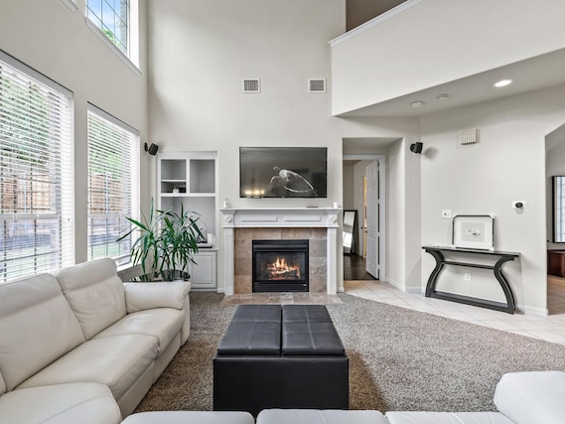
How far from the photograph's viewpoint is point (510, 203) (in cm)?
367

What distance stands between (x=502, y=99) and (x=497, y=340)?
3102mm

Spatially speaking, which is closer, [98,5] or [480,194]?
[98,5]

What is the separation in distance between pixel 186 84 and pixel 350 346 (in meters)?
4.43

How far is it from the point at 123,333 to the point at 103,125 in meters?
2.58

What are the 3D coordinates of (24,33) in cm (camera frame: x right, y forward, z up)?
(-208, 215, 144)

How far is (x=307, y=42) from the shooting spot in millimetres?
4396

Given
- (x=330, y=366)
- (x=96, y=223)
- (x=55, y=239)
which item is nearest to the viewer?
(x=330, y=366)

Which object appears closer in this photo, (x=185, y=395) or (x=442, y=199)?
(x=185, y=395)

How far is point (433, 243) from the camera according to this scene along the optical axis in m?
4.25

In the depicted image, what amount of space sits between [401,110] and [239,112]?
256cm

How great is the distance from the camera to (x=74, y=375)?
56.2 inches

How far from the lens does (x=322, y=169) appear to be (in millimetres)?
4406

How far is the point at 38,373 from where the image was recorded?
147 cm

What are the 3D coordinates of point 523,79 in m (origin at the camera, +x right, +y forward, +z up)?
(2.86, 3.19, 1.57)

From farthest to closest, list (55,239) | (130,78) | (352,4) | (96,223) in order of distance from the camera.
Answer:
(352,4)
(130,78)
(96,223)
(55,239)

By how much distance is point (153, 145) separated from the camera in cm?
429

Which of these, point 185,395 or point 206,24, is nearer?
point 185,395

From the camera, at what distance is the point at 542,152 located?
11.3 feet

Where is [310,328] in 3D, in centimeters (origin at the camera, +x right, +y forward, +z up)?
(21, 202, -87)

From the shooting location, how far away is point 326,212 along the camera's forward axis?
4359 millimetres

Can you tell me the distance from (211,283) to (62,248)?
225cm

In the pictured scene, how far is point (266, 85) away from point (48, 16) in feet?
9.04
